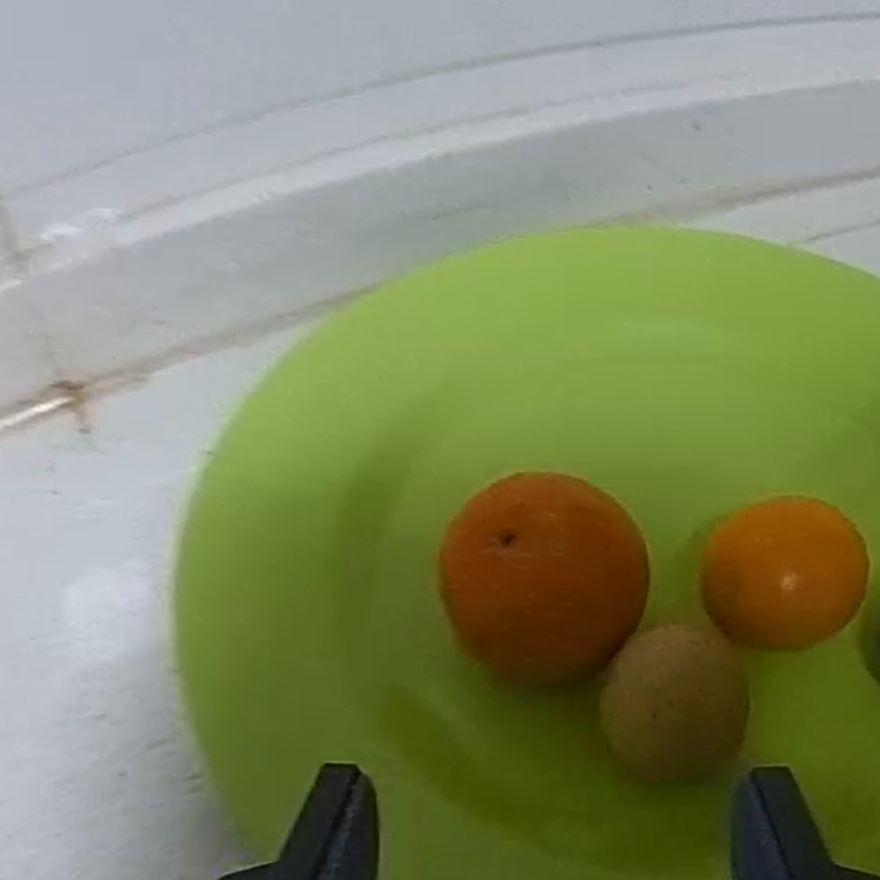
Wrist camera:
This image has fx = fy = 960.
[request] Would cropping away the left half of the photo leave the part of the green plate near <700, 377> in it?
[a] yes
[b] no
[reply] [a] yes
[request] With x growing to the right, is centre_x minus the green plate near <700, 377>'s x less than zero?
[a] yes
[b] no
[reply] [a] yes
